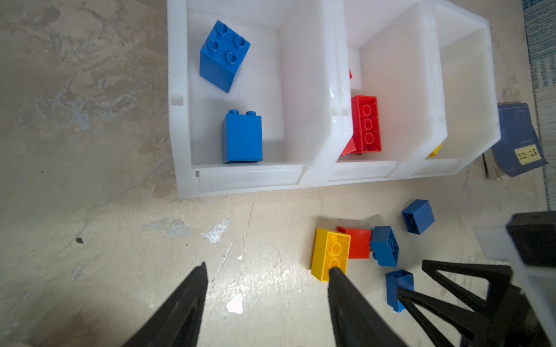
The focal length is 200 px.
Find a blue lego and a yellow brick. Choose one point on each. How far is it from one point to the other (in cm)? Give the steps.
Blue lego: at (224, 48), depth: about 16.3 cm
Yellow brick: at (331, 252), depth: about 21.2 cm
Difference across the image: about 20.7 cm
Depth difference = 21.2 - 16.3 = 4.9 cm
Total distance = sqrt(difference across the image^2 + depth difference^2) = sqrt(20.7^2 + 4.9^2) = 21.3 cm
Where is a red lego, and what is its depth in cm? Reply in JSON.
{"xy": [360, 245], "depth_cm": 23.2}
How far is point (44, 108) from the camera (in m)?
0.153
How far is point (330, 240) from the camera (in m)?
0.214
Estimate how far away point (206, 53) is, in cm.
15.8
